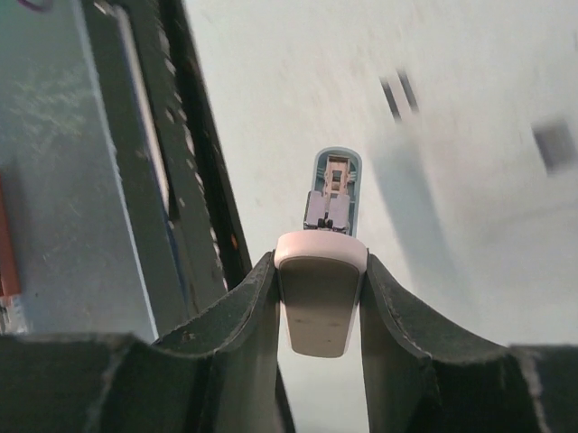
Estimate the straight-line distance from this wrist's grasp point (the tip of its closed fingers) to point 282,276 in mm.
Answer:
28

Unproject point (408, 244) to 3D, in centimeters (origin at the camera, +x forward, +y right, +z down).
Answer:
(25.3, 8.0, 1.9)

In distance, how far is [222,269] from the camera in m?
0.36

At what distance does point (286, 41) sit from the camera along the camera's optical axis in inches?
11.76

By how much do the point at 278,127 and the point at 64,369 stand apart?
0.29 metres

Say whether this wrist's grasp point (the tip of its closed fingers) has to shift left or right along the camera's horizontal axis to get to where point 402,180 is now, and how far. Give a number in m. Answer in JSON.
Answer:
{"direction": "right", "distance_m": 0.062}

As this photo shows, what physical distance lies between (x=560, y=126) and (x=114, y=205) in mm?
429

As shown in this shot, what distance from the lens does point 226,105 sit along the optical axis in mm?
344

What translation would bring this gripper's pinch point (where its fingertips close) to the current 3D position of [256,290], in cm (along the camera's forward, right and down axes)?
(-4.5, -2.1, 0.2)

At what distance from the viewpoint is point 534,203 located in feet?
0.68

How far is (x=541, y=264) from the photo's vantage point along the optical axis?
0.676 feet

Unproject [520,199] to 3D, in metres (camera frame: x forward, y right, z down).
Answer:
(0.210, 0.132, -0.010)

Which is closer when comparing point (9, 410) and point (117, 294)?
point (9, 410)

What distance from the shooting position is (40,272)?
0.58 metres

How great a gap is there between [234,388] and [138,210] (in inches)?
15.51

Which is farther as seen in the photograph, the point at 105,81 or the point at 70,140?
the point at 70,140

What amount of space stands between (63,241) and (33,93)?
0.20 m

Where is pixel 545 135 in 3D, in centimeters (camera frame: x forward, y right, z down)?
(19.9, 14.0, -4.4)

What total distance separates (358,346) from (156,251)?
235mm

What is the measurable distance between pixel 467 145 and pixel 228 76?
8.29 inches

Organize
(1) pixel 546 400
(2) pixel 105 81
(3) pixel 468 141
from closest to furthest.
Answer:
(1) pixel 546 400, (3) pixel 468 141, (2) pixel 105 81

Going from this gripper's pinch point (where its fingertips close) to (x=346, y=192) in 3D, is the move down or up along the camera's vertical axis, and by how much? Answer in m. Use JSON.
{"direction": "up", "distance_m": 0.026}

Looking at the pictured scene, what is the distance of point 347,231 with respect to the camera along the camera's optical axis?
0.13m

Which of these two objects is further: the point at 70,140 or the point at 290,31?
the point at 70,140

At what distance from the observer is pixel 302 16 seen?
0.29 meters

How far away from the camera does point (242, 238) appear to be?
35.4 centimetres

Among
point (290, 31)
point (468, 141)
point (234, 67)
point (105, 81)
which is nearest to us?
point (468, 141)
